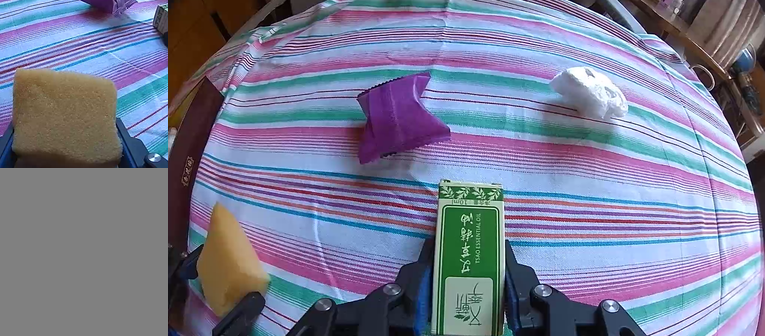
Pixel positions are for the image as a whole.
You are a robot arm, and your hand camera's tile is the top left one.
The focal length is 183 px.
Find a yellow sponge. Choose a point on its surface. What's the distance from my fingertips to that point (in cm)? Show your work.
Where the fingertips would meet: pixel (65, 120), depth ~ 13.1 cm
Yellow sponge: pixel (64, 118), depth ~ 9.4 cm
Ahead = object depth - fingertip depth = 9.4 - 13.1 = -3.7 cm
Right of the fingertips ~ 0.0 cm
Down from the fingertips ~ -1.1 cm
Total distance = sqrt(ahead**2 + right**2 + down**2) = sqrt((-3.7)**2 + 0.0**2 + (-1.1)**2) = 3.9 cm
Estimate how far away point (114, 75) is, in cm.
15.4
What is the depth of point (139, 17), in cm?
21.1
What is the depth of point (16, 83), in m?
0.107
